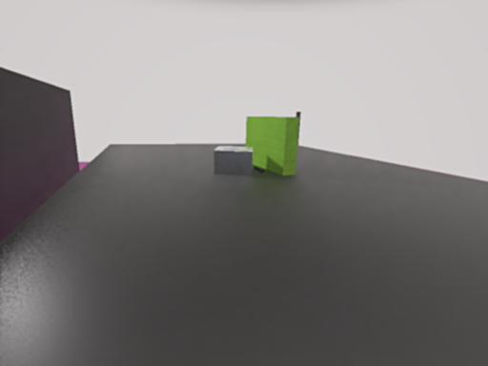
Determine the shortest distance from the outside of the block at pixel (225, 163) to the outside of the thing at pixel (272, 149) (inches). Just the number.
1.3
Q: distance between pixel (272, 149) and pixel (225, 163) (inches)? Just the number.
5.4
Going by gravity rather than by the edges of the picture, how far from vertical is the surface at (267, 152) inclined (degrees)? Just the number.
0
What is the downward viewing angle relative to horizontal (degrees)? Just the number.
14
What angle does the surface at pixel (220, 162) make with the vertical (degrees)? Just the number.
0
